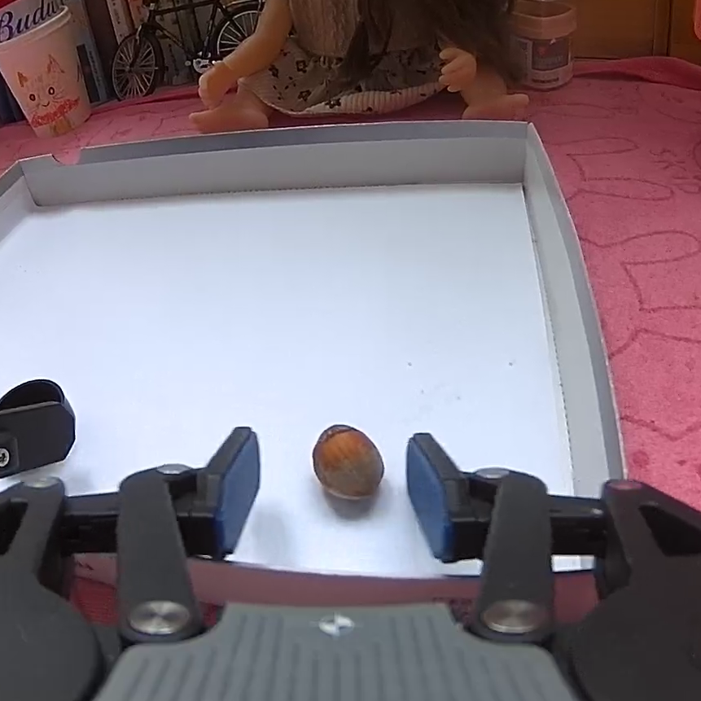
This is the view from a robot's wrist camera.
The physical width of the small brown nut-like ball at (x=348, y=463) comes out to 2 cm.
